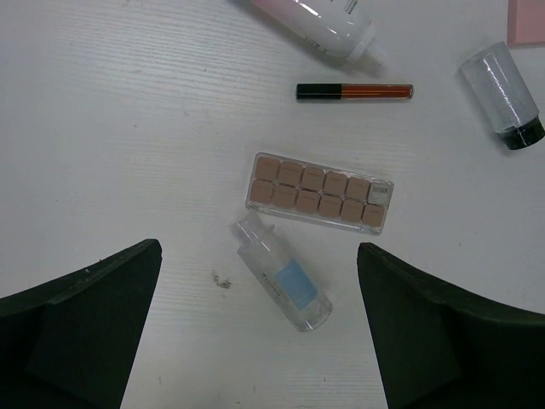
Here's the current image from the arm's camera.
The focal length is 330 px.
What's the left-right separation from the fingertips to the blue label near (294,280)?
2.6 centimetres to the right
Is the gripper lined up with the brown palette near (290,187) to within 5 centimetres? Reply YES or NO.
NO
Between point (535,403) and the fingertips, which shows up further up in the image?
the fingertips
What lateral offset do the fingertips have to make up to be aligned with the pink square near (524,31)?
23.3 centimetres to the right
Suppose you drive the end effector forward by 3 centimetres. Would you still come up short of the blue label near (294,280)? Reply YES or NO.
YES
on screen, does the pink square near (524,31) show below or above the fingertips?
above
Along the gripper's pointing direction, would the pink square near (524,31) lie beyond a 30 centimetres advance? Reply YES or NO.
NO
